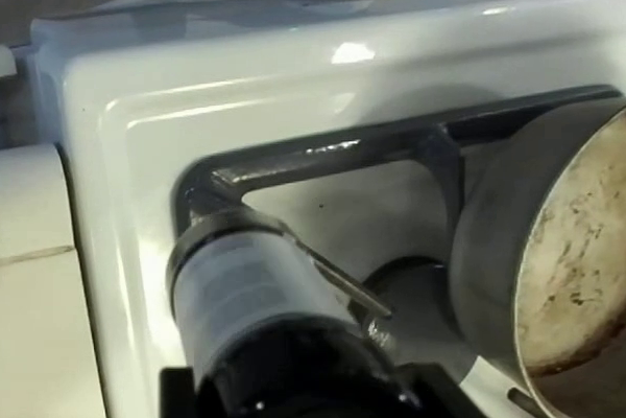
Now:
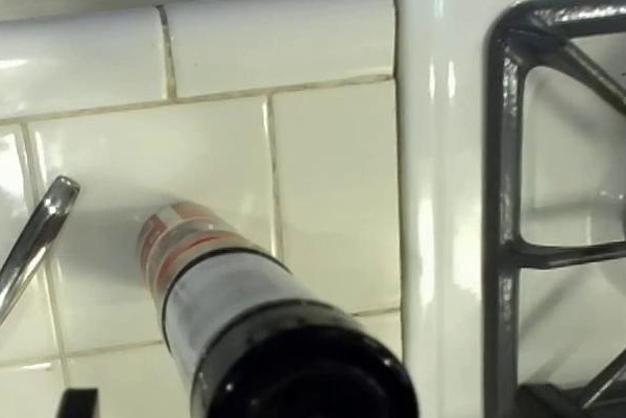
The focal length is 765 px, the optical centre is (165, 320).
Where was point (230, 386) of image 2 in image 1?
moved
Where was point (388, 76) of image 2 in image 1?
[69, 247]
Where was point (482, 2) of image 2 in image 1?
[162, 159]
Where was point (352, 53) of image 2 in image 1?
[24, 226]
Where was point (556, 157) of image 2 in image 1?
hidden
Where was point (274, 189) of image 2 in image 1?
out of view
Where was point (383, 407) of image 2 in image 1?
moved
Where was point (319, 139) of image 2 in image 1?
out of view
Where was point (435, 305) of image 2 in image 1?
out of view
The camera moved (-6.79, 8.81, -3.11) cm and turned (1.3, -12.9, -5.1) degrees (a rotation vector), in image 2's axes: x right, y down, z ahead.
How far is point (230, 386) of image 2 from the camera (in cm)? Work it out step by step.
In image 1: it moved, so can't triangulate
Depth by eye ≈ 15.1 cm
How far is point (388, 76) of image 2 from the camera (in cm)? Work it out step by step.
In image 1: (69, 247)
Lens distortion: small
With the camera's turn undone = (69, 247) rotated by (-1.3, 12.9, 5.1) degrees = (248, 264)
Parallax in y = 264 - 76 = 188 px
Pixels from centre = 264 - 320 = -56 px
Depth = (focal length * move down - pixels from centre * move ahead) / parallax = (765 * 8.81 - (-56) * (-3.11)) / 188 = (6739.65 - 174.16) / 188 = 6565.49 / 188 = 34.9 cm
